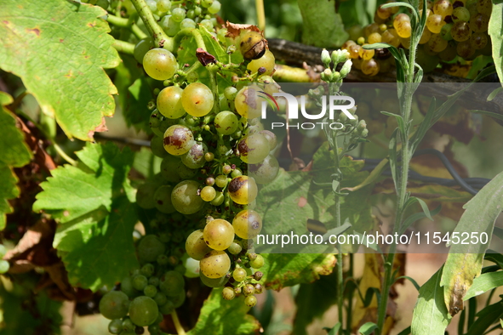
1. Is the single grape berry at 160,64 less than 42 cm out from the lens? Return a boolean.
True
2. From where the camera is, is the green grape at 197,99 the more distant one compared to the vine leaf at 93,216? Return a boolean.
False
3. Depth estimate for the spot at pixel 198,131, please. Answer in a sentence.
The camera is separated from the spot at pixel 198,131 by 28.9 cm.
4. Is the spot at pixel 172,168 nearer to the point the photo was taken from than the spot at pixel 33,180? Return a boolean.
True
